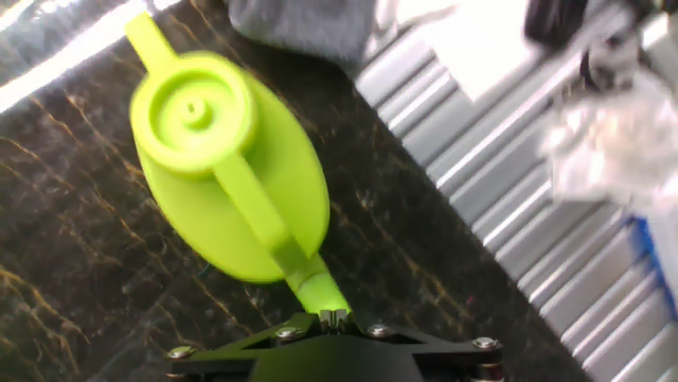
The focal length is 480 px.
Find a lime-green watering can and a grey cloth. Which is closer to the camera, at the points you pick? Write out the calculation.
Lime-green watering can: pixel (229, 159), depth ~ 30.1 cm
Grey cloth: pixel (321, 28), depth ~ 44.7 cm
Compare the depths: 30.1 < 44.7
Answer: lime-green watering can
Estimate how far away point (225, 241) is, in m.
0.33
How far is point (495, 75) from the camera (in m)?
0.51
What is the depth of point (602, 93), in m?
0.50
